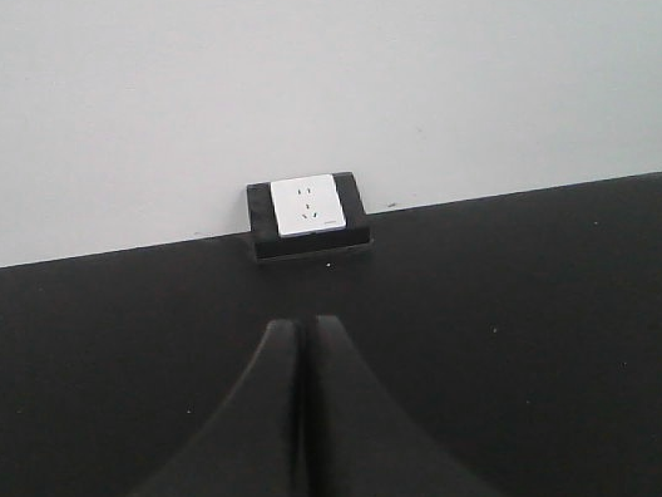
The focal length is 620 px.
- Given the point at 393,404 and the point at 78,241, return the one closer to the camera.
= point at 393,404
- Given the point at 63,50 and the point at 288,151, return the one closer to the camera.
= point at 63,50
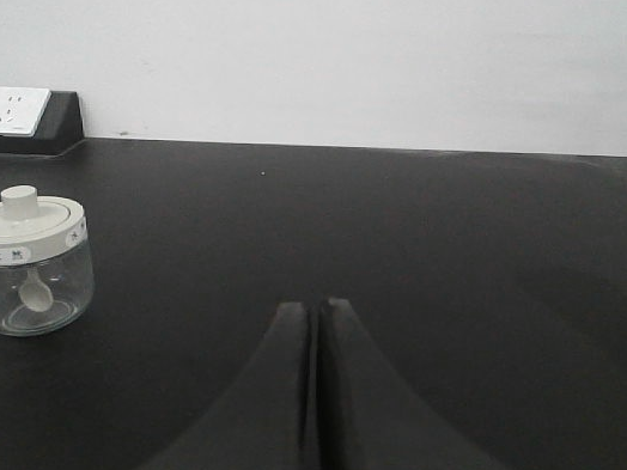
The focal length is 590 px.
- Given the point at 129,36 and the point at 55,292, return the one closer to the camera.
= point at 55,292
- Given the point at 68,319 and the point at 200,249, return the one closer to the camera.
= point at 68,319
